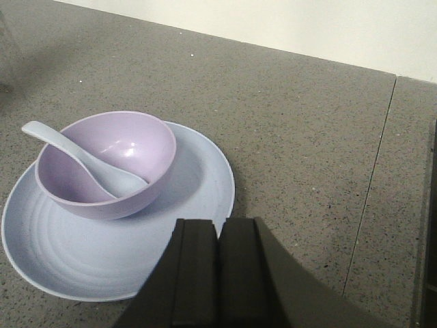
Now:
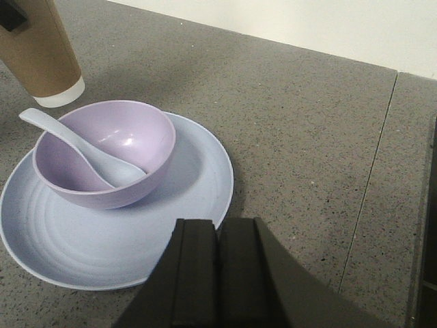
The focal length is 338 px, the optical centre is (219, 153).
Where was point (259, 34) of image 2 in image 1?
[257, 42]
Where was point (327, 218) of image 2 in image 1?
[329, 224]
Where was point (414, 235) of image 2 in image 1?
[417, 239]
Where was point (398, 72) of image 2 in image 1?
[397, 76]
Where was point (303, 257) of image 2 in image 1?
[306, 264]
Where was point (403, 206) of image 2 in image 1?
[405, 211]
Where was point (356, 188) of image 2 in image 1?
[358, 194]
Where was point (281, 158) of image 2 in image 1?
[282, 165]
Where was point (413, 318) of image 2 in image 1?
[417, 323]
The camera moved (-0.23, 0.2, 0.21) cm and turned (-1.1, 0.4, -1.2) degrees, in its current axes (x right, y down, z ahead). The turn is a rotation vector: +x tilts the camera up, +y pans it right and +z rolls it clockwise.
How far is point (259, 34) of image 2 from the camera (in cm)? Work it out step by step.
Match in image 1: (257, 42)
Lens distortion: small
Corrected for the turn = (257, 42) rotated by (1.1, -0.4, 1.2) degrees = (257, 36)
Parallax in x = 257 - 259 = -2 px, too small to triangulate
Depth by eye: about 63.3 cm
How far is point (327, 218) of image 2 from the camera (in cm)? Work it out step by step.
Match in image 1: (329, 224)
Lens distortion: small
Corrected for the turn = (329, 224) rotated by (1.1, -0.4, 1.2) degrees = (325, 219)
Parallax in x = 325 - 327 = -2 px, too small to triangulate
Depth by eye: about 35.0 cm
